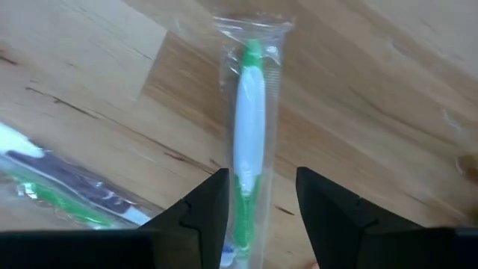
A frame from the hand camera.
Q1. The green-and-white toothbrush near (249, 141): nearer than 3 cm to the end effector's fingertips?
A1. Yep.

